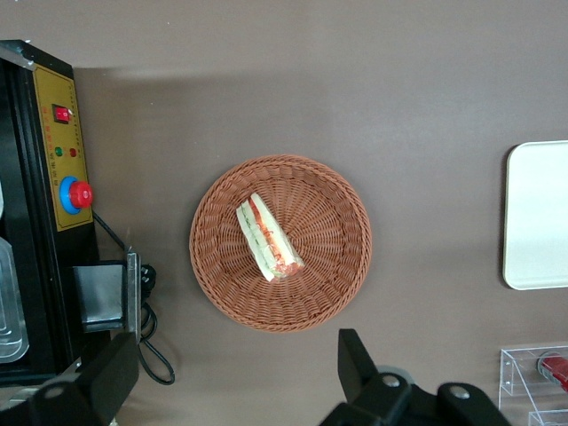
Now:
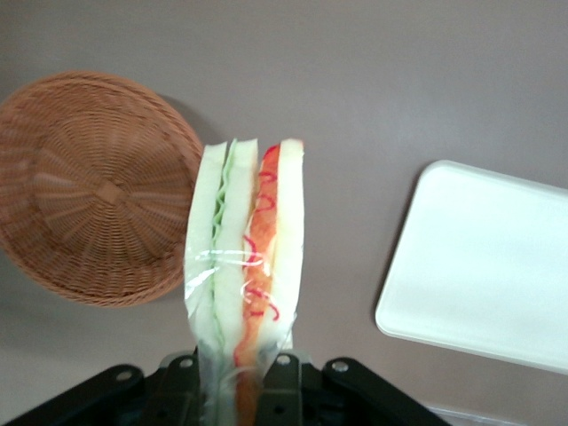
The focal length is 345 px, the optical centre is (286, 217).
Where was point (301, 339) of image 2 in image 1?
[450, 315]
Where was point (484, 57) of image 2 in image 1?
[529, 57]
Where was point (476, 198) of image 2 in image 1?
[556, 161]
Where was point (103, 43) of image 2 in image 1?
[251, 135]
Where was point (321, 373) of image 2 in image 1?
on the gripper
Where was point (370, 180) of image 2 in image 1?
[470, 173]
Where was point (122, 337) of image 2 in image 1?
[308, 355]
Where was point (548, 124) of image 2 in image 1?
out of view
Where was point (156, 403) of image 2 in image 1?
on the gripper
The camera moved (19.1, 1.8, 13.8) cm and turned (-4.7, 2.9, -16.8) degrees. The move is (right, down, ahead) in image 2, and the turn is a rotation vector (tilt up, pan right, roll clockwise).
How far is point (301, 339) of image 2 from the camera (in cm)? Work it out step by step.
Match in image 1: (450, 315)
Lens distortion: small
Without the rotation = (450, 315) rotated by (4.7, -2.9, 16.8) degrees = (396, 322)
Disparity in x = 396 - 301 = 95 px
Pixels from centre = 396 - 286 = 110 px
Depth = (focal length * move right - pixels from centre * move ahead) / disparity = (345 * 19.1 - 110 * 13.8) / 95 = (6589.5 - 1518) / 95 = 5071.5 / 95 = 53.4 cm
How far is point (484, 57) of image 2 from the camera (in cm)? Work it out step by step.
Match in image 1: (529, 57)
Lens distortion: small
Without the rotation = (529, 57) rotated by (4.7, -2.9, 16.8) degrees = (550, 104)
Disparity in x = 550 - 484 = 66 px
Pixels from centre = 550 - 286 = 264 px
Depth = (focal length * move right - pixels from centre * move ahead) / disparity = (345 * 19.1 - 264 * 13.8) / 66 = (6589.5 - 3643.2) / 66 = 2946.3 / 66 = 44.6 cm
